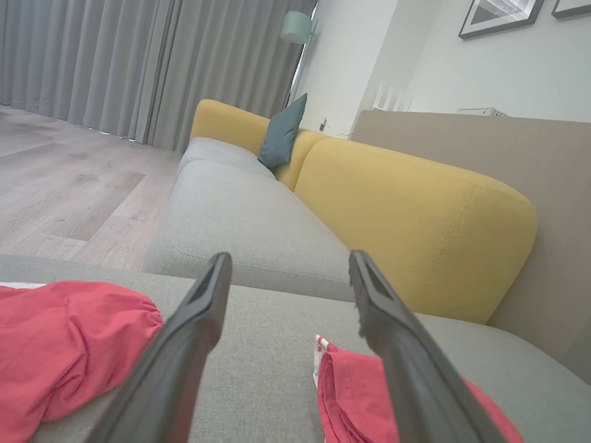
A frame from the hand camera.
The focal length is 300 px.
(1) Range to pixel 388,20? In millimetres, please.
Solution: approx. 1821 mm
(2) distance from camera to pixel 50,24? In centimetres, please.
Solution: approx. 282 cm
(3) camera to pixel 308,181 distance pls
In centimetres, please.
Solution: approx. 156 cm
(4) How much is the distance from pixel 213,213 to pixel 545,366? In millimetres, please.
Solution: approx. 793 mm
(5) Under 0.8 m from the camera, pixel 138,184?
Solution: no
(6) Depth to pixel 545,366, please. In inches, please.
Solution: approx. 22 in
